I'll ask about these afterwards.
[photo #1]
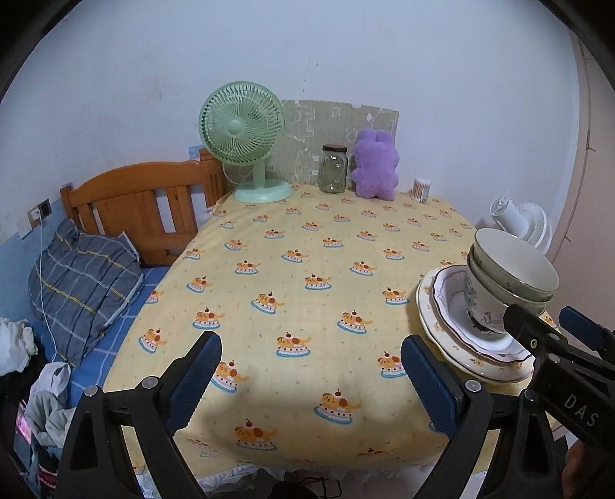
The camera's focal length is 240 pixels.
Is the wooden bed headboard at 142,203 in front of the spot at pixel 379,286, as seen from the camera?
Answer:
nope
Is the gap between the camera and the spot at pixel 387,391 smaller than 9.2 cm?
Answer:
nope
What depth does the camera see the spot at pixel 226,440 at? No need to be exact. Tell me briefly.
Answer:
I'd say 16 cm.
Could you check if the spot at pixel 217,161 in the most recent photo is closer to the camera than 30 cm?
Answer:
nope
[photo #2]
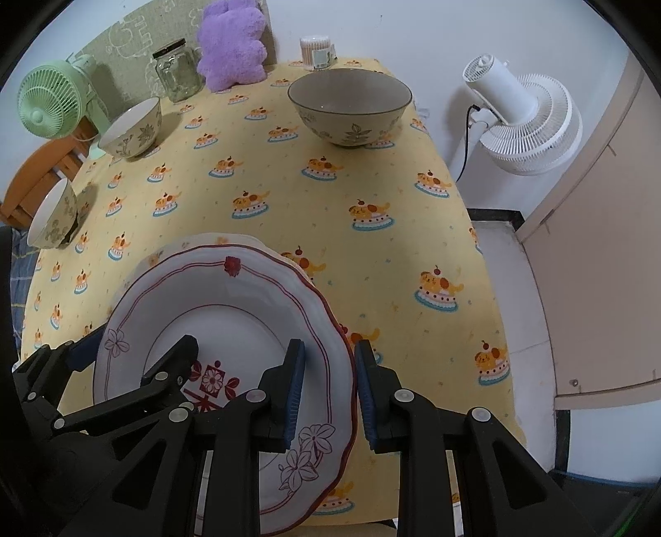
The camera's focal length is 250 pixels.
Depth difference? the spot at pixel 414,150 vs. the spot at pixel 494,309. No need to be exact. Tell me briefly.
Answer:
The gap is 7 cm.
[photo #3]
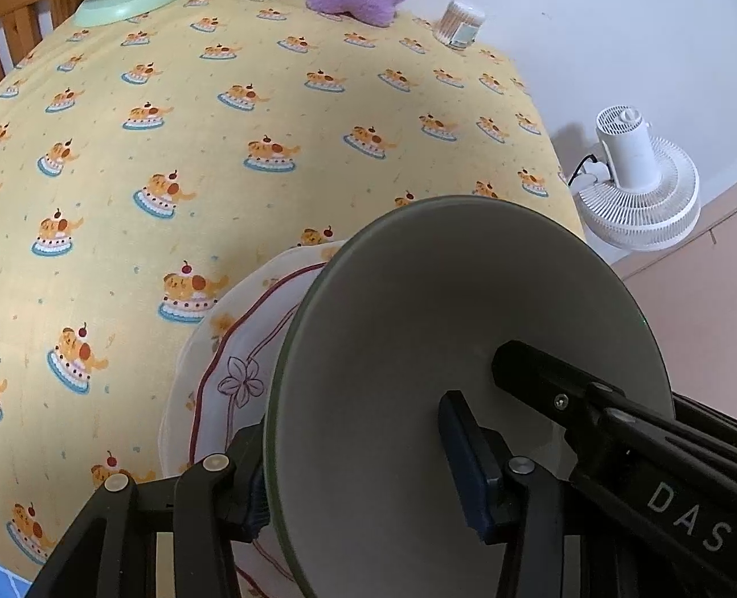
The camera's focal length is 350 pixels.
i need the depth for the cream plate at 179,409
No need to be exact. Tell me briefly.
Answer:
Maybe 12 cm.
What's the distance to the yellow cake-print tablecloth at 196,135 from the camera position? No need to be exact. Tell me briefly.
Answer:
I'd say 22 cm.
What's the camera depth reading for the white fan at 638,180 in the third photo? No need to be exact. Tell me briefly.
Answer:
Depth: 48 cm.
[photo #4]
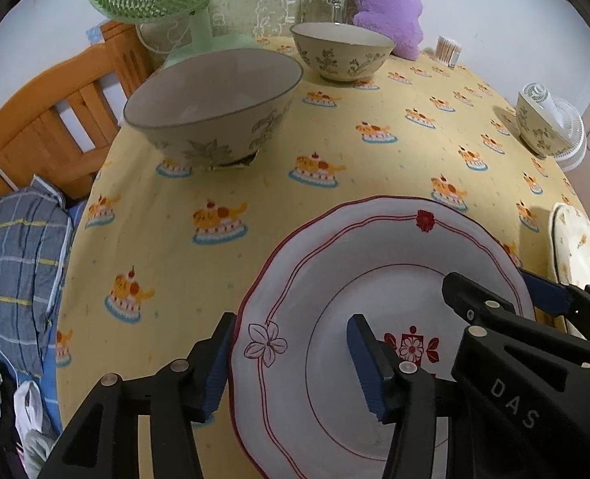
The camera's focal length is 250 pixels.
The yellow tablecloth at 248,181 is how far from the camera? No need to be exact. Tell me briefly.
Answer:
Depth: 18 cm.
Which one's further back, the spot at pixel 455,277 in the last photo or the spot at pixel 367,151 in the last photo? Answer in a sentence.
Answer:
The spot at pixel 367,151 in the last photo is further away.
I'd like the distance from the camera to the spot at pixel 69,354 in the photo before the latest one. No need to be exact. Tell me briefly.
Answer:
14 cm or so.
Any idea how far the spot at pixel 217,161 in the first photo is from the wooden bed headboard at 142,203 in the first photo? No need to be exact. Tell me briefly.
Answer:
roughly 38 cm
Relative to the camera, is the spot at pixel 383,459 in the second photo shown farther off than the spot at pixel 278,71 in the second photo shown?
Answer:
nope
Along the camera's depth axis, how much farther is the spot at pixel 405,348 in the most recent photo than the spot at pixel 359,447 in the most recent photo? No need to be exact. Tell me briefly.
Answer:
Just about 3 cm.
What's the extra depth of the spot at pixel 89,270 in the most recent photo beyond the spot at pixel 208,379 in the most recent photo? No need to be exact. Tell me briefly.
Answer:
Approximately 7 cm.
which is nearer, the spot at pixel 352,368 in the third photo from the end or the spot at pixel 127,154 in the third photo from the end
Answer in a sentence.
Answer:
That's the spot at pixel 352,368 in the third photo from the end.
